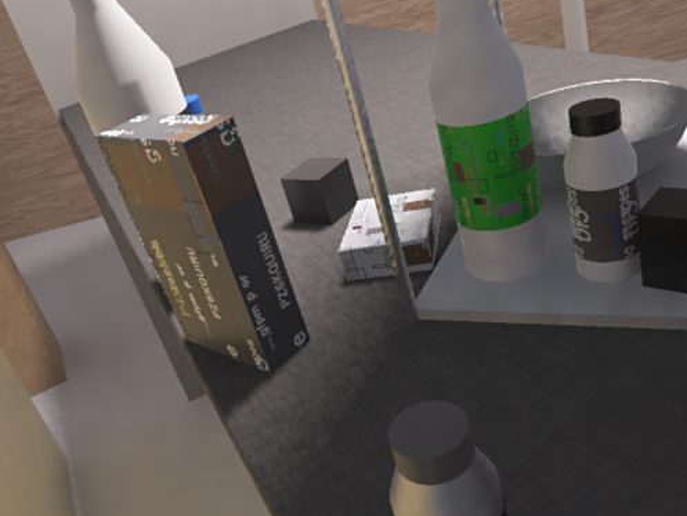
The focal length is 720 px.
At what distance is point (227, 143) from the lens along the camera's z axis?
43.5 cm

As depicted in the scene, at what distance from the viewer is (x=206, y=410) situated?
74.44 inches

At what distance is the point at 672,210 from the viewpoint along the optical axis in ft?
1.371

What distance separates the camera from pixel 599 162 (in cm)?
42.7

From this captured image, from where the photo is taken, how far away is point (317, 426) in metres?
0.429

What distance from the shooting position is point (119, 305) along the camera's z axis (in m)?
2.580

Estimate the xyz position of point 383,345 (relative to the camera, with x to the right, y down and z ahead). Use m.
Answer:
(0.027, 0.059, 0.484)

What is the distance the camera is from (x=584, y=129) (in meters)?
0.425

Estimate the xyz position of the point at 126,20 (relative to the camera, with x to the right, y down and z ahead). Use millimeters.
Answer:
(-162, -177, 541)

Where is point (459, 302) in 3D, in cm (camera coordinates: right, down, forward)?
(7.9, 3.0, 48.9)

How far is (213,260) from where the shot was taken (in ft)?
1.513

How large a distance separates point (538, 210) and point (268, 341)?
20.1cm

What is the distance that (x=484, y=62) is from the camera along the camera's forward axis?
43.1 cm
